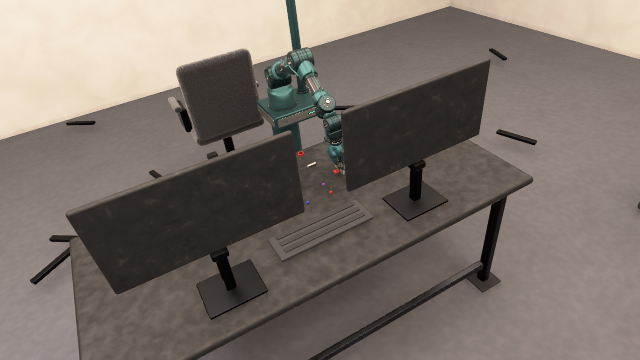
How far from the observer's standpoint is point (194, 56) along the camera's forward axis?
4.771 m

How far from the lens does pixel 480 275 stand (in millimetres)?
2294

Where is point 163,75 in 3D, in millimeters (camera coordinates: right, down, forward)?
(-1765, -1178, 4709)

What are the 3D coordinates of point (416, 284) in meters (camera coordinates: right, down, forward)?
(0.543, 0.589, 2.352)

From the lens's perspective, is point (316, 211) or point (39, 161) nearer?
point (316, 211)

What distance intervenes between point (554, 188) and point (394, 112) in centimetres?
196.7

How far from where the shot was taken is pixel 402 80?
441.1cm

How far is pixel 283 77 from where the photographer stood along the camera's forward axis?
7.467 feet

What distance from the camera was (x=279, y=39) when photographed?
517.2cm

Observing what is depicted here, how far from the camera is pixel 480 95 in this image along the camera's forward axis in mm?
1645

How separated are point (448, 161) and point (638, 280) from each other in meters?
1.276

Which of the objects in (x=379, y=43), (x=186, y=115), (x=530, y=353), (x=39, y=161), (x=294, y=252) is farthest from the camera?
(x=379, y=43)

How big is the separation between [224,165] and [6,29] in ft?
12.801

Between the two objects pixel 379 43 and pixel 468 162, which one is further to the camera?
pixel 379 43

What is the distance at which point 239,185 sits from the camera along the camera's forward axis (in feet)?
4.244

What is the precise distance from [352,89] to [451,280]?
267.4 cm

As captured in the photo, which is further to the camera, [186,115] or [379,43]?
[379,43]

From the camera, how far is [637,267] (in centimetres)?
229.7

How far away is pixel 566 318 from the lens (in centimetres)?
210.1

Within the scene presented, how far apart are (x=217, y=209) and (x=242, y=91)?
1.577 meters

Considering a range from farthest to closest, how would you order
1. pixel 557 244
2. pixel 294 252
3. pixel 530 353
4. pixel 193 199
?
pixel 557 244 > pixel 530 353 > pixel 294 252 > pixel 193 199

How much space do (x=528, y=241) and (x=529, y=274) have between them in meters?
0.260

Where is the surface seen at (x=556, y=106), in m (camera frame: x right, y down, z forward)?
(2.096, -0.651, 3.700)
